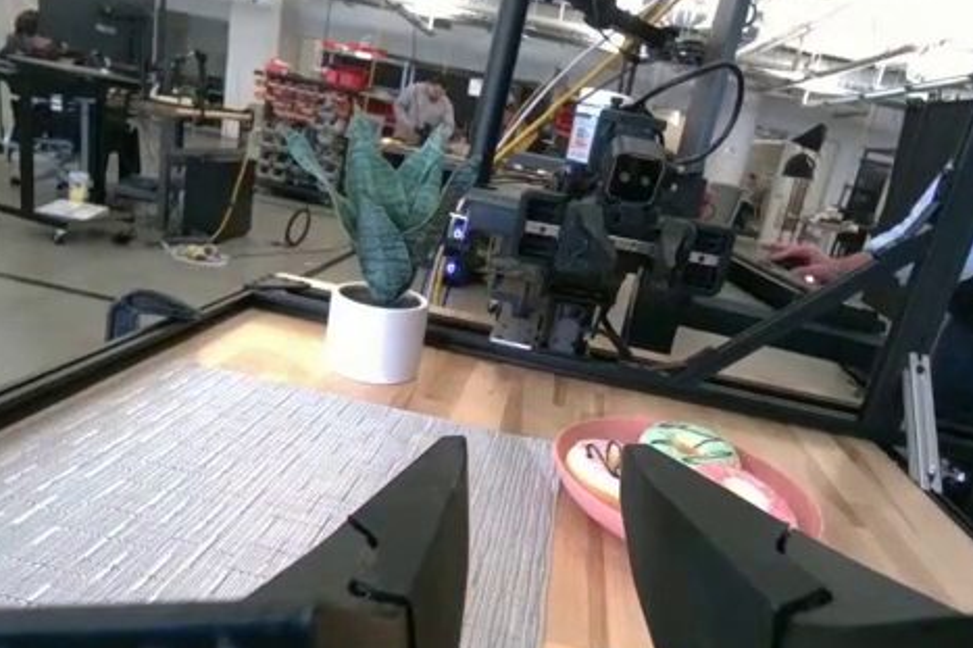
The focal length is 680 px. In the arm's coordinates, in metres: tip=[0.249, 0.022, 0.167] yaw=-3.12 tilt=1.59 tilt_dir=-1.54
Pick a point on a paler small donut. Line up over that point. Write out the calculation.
Paler small donut: at (596, 453)
Spot straight below the gripper: below the picture
Error right in the picture ≈ 0.091 m
Error up in the picture ≈ 0.338 m
Picture right, in the arm's axes = (cos(yaw), sin(yaw)) = (cos(-3.12), sin(-3.12)) = (-1.000, -0.022)
Picture up, in the arm's axes = (-sin(yaw), cos(yaw)) = (0.022, -1.000)
Move = error right · picture right + error up · picture up = 0.091 · (-1.000, -0.022) + 0.338 · (0.022, -1.000) = (-0.084, -0.340) m
Goal = tip + move = (0.249, 0.022) + (-0.084, -0.340) = (0.165, -0.318) m
Length of the move = √((-0.084)² + (-0.340)²) = 0.350 m
Lined up before the move (within 0.02 m)? 0.350 ≥ 0.02, so no
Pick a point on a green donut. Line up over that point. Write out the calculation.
Green donut: at (688, 442)
Spot straight below the gripper: below the picture
Error right in the picture ≈ 0.166 m
Error up in the picture ≈ 0.372 m
Picture right, in the arm's axes = (cos(yaw), sin(yaw)) = (cos(-3.12), sin(-3.12)) = (-1.000, -0.022)
Picture up, in the arm's axes = (-sin(yaw), cos(yaw)) = (0.022, -1.000)
Move = error right · picture right + error up · picture up = 0.166 · (-1.000, -0.022) + 0.372 · (0.022, -1.000) = (-0.158, -0.376) m
Goal = tip + move = (0.249, 0.022) + (-0.158, -0.376) = (0.091, -0.354) m
Length of the move = √((-0.158)² + (-0.376)²) = 0.408 m
Lined up before the move (within 0.02 m)? 0.408 ≥ 0.02, so no
